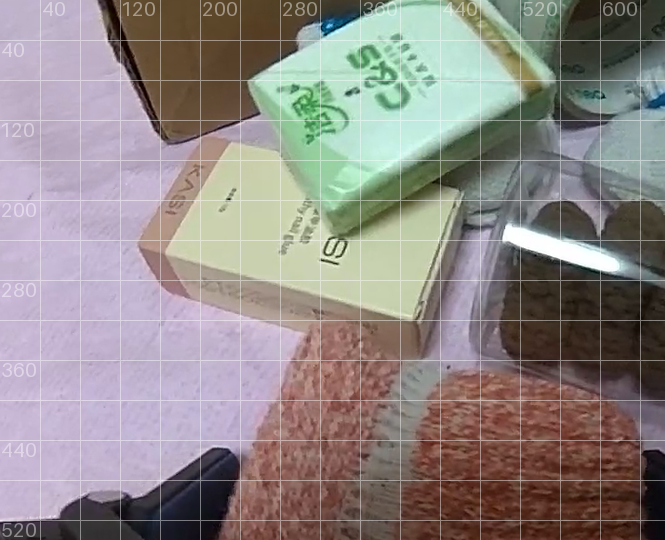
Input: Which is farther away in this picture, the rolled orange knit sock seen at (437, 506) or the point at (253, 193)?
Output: The point at (253, 193).
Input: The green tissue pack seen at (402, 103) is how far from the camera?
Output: 0.149 m.
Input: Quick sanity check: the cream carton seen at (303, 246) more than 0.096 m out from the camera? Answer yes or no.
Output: Yes.
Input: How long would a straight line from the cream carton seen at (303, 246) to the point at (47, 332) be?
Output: 0.085 m.
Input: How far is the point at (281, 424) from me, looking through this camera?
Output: 0.129 m.
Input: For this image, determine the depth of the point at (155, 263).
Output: 0.175 m.
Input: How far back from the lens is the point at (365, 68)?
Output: 0.155 m.
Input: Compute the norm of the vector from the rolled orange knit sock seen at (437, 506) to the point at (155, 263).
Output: 0.101 m.
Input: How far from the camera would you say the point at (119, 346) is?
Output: 0.180 m.
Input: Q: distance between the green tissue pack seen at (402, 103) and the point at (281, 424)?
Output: 0.076 m.
